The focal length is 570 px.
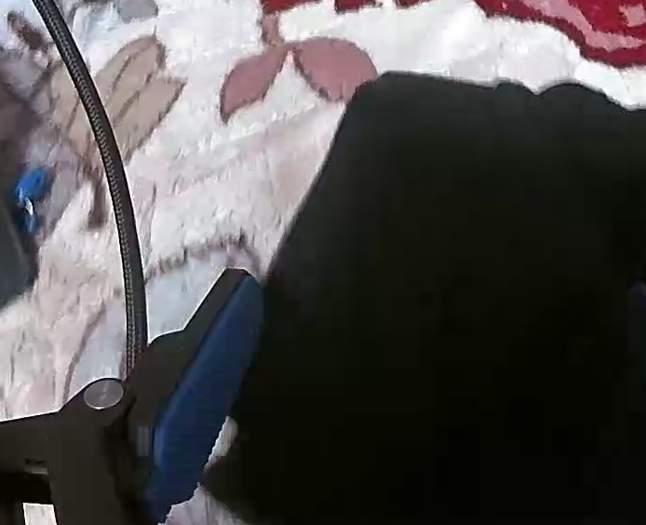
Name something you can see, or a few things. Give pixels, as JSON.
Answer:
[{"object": "black cable", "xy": [78, 54]}, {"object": "black pants", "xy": [544, 279]}]

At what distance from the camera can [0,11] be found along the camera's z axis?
0.785 feet

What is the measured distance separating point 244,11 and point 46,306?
0.537 ft

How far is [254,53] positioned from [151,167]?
71mm

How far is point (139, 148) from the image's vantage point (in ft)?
0.723

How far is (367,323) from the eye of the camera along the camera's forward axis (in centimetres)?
13.2

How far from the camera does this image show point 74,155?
23.0 centimetres

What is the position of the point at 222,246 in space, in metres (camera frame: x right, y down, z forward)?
(-0.034, -0.005, 0.194)

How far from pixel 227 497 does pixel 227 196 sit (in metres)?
0.104

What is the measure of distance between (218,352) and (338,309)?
0.040 m

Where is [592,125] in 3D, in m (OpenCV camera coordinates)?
(0.073, -0.036, 0.140)

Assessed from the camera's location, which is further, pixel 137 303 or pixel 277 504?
pixel 137 303

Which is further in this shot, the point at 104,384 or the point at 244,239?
the point at 244,239

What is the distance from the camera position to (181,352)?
0.315ft

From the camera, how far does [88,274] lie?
0.652ft

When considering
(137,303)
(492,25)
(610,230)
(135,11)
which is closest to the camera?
(610,230)

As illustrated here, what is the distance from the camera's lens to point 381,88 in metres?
0.151

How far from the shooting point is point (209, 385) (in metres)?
0.098
